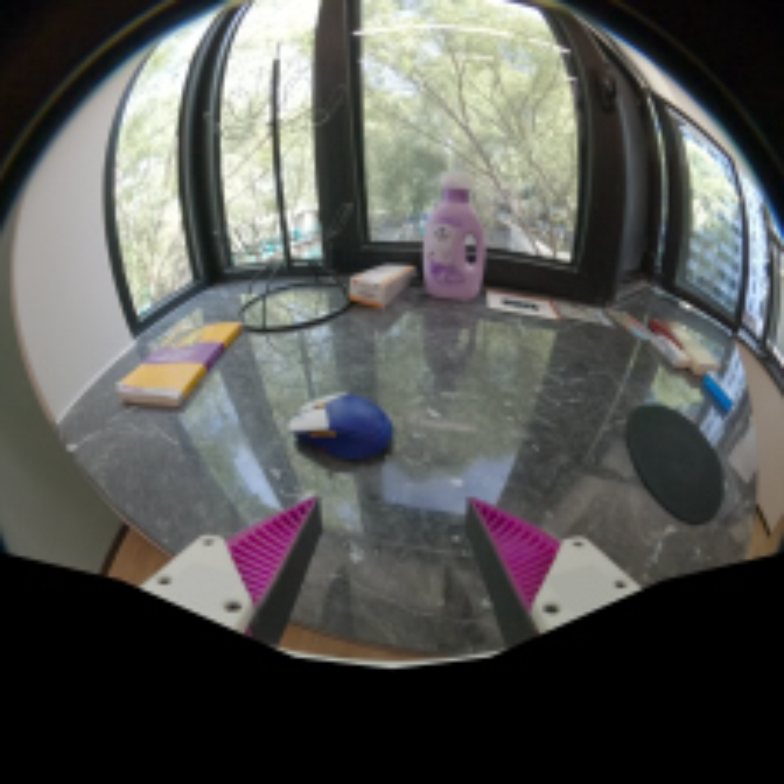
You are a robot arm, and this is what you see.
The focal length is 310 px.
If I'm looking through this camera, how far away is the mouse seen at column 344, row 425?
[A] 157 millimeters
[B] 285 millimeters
B
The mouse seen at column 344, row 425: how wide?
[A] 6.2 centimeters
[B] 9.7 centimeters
A
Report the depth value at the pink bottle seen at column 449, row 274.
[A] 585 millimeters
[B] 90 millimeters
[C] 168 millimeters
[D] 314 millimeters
A
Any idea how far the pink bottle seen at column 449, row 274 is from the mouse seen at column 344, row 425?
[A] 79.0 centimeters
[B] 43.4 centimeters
B
